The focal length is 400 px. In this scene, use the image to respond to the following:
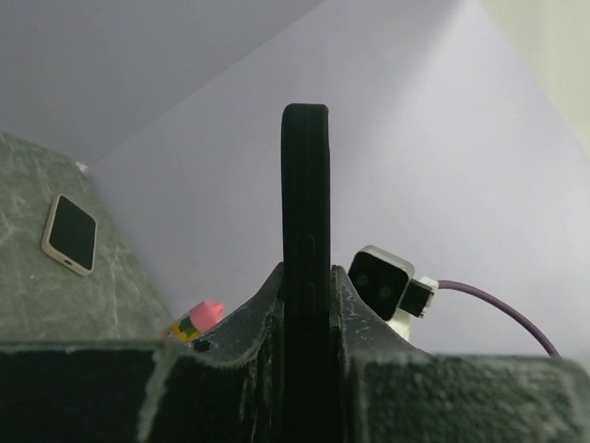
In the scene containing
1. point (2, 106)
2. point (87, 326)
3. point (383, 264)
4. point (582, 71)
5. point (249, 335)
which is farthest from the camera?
point (582, 71)

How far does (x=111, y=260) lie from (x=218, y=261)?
19.5cm

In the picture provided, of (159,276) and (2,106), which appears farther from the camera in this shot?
(159,276)

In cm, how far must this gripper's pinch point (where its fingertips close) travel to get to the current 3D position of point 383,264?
13.4

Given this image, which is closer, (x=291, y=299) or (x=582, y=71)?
(x=291, y=299)

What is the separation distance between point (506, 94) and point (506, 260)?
336 millimetres

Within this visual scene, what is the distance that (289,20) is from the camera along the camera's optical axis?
2.726 feet

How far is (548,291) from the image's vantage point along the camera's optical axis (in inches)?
28.38

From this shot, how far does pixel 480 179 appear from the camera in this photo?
757mm

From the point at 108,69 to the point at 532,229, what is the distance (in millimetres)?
812

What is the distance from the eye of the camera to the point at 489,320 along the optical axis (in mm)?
732

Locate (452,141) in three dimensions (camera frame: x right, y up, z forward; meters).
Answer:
(0.315, 0.160, 0.772)

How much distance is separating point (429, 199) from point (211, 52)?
0.508 meters

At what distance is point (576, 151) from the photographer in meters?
0.741

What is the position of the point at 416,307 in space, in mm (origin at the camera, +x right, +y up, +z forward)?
(87, -61, 277)

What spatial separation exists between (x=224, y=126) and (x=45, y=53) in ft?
1.076

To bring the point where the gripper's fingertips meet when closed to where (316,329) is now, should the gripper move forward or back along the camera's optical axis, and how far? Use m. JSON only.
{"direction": "back", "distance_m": 0.060}

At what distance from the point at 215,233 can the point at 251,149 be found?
185mm

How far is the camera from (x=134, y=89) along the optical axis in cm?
75.1

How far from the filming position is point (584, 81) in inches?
30.55

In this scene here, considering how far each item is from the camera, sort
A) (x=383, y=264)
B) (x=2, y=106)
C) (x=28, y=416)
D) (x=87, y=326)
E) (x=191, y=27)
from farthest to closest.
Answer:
1. (x=191, y=27)
2. (x=2, y=106)
3. (x=87, y=326)
4. (x=383, y=264)
5. (x=28, y=416)

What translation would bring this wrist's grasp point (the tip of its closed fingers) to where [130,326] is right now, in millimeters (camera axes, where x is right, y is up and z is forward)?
(-253, -139, 469)

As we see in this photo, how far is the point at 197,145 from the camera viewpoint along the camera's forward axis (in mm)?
847

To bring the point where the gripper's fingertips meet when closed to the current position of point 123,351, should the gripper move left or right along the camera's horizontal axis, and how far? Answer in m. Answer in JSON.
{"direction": "left", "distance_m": 0.023}

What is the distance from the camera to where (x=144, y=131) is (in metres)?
0.869

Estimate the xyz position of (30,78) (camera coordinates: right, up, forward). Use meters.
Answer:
(-0.382, 0.207, 0.611)

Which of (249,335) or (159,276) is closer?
(249,335)
